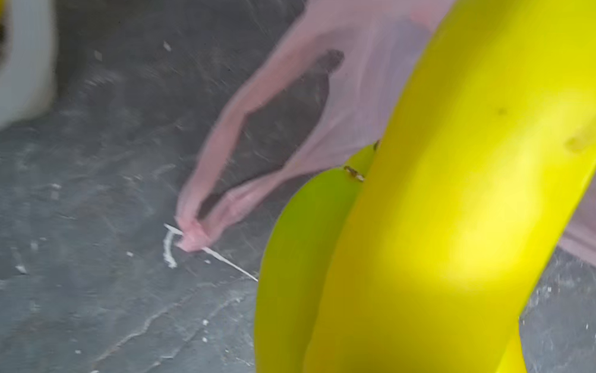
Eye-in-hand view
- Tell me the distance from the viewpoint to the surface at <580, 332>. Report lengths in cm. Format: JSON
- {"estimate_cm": 29.3}
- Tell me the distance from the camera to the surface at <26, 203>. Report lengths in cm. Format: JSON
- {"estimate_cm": 27.3}
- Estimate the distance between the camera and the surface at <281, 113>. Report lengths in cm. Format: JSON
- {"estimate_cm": 29.1}
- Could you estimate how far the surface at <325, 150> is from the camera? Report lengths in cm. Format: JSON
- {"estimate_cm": 29.1}
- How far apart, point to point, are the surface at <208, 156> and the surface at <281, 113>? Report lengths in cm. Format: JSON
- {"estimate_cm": 5.5}
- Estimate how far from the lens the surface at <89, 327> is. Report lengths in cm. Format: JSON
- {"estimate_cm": 26.8}
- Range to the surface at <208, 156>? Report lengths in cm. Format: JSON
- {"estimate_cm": 28.4}
